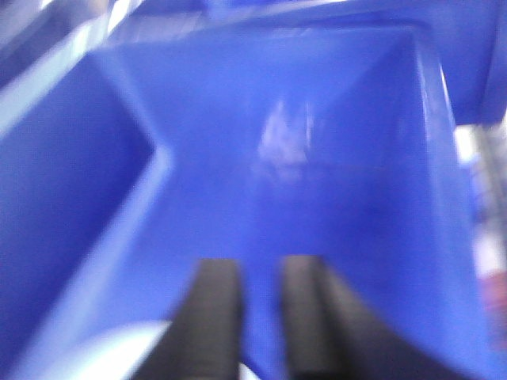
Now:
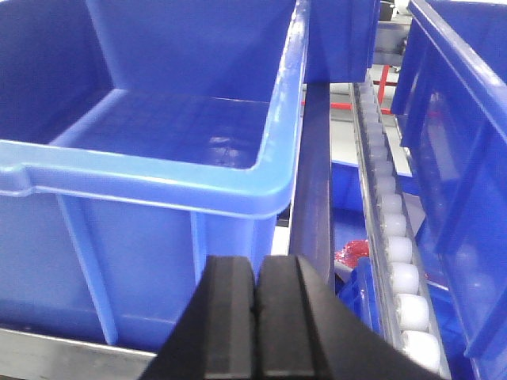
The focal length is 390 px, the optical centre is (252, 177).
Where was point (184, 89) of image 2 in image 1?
[244, 157]
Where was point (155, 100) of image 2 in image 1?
[210, 175]
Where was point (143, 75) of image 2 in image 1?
[192, 142]
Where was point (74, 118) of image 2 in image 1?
[114, 220]
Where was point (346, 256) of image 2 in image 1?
hidden
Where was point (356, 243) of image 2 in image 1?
hidden
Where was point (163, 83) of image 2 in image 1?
[218, 151]
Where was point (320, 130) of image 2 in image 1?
hidden
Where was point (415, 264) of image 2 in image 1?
out of view
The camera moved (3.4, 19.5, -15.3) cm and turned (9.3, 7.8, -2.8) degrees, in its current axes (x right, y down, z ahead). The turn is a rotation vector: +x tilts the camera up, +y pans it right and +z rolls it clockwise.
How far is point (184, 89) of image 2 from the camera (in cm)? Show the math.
Match in image 1: (244, 157)
Lens distortion: small
With the camera's turn undone = (244, 157) rotated by (-9.3, -7.8, 2.8) degrees = (190, 219)
Disparity in y = 219 - 89 = 130 px
Pixels from centre = 219 - 177 = 42 px
Depth = (focal length · move down - pixels from centre · move ahead) / disparity = (390 · 19.5 - 42 · (-15.3)) / 130 = (7605 - (-642.6)) / 130 = 8247.6 / 130 = 63.4 cm
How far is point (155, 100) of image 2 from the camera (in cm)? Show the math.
Match in image 1: (210, 175)
Lens distortion: small
With the camera's turn undone = (210, 175) rotated by (-9.3, -7.8, 2.8) degrees = (153, 236)
Disparity in y = 236 - 100 = 136 px
Pixels from centre = 236 - 177 = 59 px
Depth = (focal length · move down - pixels from centre · move ahead) / disparity = (390 · 19.5 - 59 · (-15.3)) / 136 = (7605 - (-902.7)) / 136 = 8507.7 / 136 = 62.6 cm
